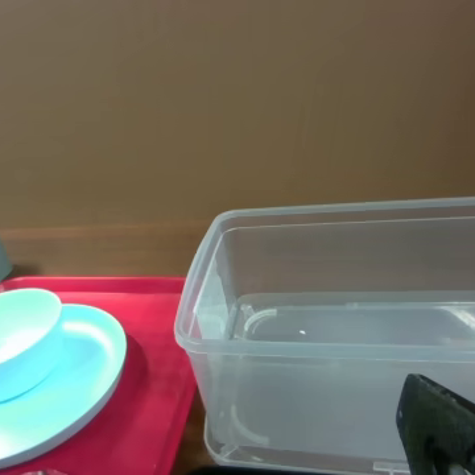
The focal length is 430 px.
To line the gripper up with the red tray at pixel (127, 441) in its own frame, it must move 19 centimetres down.
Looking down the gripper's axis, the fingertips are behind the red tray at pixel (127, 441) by 14 centimetres.
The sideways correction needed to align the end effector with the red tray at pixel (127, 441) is 5 centimetres to the left.
